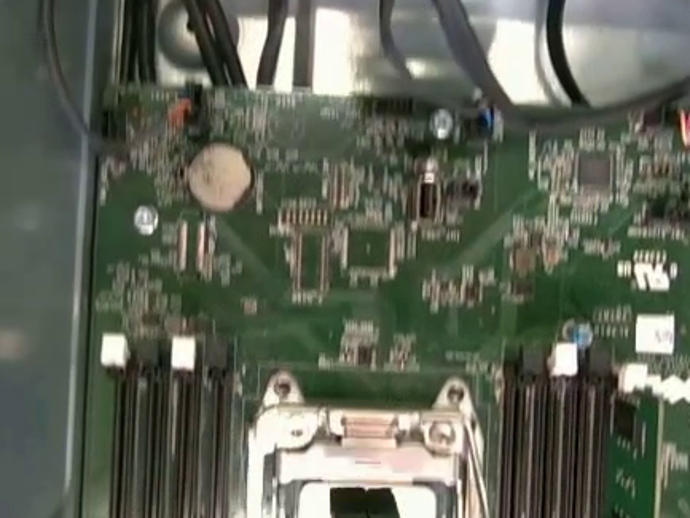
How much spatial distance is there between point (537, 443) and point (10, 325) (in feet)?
0.522

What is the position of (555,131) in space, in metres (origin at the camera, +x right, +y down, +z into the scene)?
(0.066, -0.040, 0.201)

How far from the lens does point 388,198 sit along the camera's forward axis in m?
0.207

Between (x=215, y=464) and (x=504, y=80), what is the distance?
0.532 ft

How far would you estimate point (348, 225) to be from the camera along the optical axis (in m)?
0.206

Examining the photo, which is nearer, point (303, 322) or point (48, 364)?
point (48, 364)

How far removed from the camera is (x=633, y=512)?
18.7cm

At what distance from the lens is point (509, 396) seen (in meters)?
0.205

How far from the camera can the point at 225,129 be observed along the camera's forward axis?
204mm

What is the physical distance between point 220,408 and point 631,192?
15.2 cm

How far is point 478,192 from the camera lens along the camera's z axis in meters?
0.208

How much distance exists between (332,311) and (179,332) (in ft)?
0.162

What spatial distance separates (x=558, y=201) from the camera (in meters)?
0.210

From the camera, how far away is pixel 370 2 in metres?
0.221

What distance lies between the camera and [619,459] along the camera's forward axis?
19.6 cm

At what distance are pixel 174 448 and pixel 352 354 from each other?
0.210 ft

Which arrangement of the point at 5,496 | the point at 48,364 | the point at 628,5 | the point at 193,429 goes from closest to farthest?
the point at 5,496 → the point at 48,364 → the point at 193,429 → the point at 628,5

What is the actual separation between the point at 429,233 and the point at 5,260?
0.406ft

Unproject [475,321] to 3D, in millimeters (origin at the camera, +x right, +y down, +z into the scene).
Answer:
(42, 20, 208)

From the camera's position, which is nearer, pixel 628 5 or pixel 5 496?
pixel 5 496

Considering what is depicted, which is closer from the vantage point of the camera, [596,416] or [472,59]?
[472,59]

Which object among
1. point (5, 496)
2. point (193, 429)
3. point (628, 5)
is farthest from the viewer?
point (628, 5)

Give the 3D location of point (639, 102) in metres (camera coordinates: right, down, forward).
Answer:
(0.094, -0.050, 0.203)
